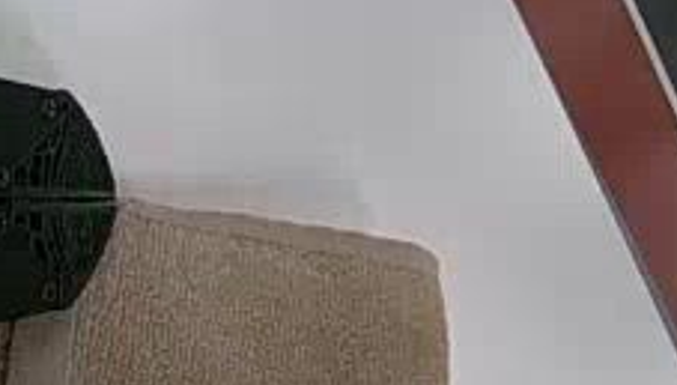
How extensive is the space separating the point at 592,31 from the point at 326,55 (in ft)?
7.984

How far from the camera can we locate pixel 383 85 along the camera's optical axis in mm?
333

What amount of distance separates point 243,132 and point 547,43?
2135 mm

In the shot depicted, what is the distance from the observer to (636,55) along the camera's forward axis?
107.37 inches

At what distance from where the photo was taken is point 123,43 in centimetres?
24.1

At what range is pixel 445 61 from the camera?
37.1 cm

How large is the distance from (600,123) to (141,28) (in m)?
2.350

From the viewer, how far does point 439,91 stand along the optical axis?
0.363 m

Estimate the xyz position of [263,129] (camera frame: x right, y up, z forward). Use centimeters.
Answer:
(-3.2, 2.7, 27.7)

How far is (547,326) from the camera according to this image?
1.260 ft

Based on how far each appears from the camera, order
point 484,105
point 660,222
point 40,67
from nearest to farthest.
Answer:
point 40,67 < point 484,105 < point 660,222

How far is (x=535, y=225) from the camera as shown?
1.305ft

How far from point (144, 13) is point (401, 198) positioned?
0.488 feet

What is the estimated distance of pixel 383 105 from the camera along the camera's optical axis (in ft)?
1.083

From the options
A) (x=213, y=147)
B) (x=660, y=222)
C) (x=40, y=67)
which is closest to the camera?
(x=40, y=67)

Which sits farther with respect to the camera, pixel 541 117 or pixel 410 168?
pixel 541 117

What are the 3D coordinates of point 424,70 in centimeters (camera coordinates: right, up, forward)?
(4.7, 6.7, 35.7)

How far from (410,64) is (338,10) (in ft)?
0.170

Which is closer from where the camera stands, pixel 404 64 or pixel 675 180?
pixel 404 64

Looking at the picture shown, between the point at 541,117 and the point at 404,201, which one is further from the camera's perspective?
the point at 541,117

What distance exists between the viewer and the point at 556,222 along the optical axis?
41.3 cm

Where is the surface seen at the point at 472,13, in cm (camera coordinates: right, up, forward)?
(8.2, 11.0, 39.8)

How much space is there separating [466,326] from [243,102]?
165 millimetres
